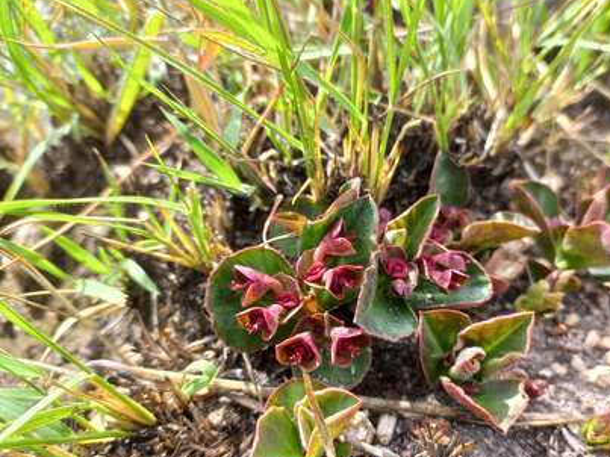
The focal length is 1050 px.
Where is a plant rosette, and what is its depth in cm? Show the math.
Position in the image: (339, 283)
Opposite edges: (209, 313), (469, 256)
Span in the image = √((469 − 209)² + (313 − 256)²) = 266 px
Actual span ≈ 6.4 cm
Distance from the camera = focal length × actual span / span in the image = 1050 × 6.4 / 266 = 25.3 cm
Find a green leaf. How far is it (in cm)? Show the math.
Position in the image: (232, 300)
Opposite edges: (223, 341), (259, 245)
Span in the image = √((259 − 223)² + (341 − 245)²) = 103 px
Actual span ≈ 2.4 cm
Distance from the camera = focal length × actual span / span in the image = 1050 × 2.4 / 103 = 24.5 cm
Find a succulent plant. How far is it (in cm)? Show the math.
Position in the image: (477, 362)
Opposite edges: (429, 310), (524, 409)
Span in the image = √((524 − 429)² + (409 − 310)²) = 137 px
Actual span ≈ 3.3 cm
Distance from the camera = focal length × actual span / span in the image = 1050 × 3.3 / 137 = 25.3 cm
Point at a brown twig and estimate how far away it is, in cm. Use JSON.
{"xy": [367, 401], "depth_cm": 25.4}
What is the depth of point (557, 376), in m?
0.269
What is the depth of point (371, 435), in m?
0.248
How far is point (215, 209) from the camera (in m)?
0.272
